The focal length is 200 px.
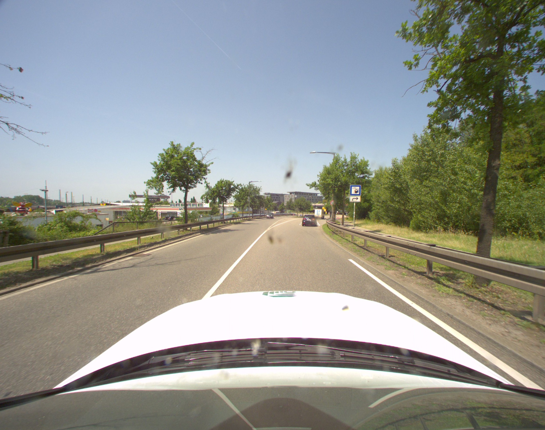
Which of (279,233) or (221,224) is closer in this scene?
(279,233)

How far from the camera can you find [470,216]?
11415mm

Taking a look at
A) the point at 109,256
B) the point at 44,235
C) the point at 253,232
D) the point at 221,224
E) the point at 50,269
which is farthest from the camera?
the point at 221,224

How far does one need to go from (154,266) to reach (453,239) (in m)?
12.0

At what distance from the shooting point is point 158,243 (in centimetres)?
966

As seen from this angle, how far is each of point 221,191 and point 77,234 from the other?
18.0 m

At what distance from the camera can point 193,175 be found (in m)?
15.9

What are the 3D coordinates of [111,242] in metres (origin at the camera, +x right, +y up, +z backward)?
(-5.77, -0.98, -7.13)

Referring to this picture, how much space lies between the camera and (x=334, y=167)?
15.5 meters

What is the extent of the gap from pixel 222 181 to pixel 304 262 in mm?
23976

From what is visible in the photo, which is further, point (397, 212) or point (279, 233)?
point (397, 212)

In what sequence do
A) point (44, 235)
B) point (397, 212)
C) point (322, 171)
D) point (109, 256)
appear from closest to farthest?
point (109, 256) < point (44, 235) < point (322, 171) < point (397, 212)

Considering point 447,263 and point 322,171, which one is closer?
point 447,263

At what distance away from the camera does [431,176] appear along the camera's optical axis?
1332cm

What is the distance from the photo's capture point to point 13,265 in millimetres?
5766

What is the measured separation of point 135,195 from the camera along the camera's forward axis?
677 inches

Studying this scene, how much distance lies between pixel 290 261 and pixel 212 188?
80.3ft

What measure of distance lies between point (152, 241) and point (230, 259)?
5487 millimetres

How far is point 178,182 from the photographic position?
15.7 meters

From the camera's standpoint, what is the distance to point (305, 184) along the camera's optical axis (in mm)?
29486

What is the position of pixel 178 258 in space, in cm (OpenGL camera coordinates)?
(-347, -155, -725)

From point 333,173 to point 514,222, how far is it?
11.2 m

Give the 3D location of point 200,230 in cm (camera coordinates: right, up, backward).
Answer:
(-613, -132, -1639)
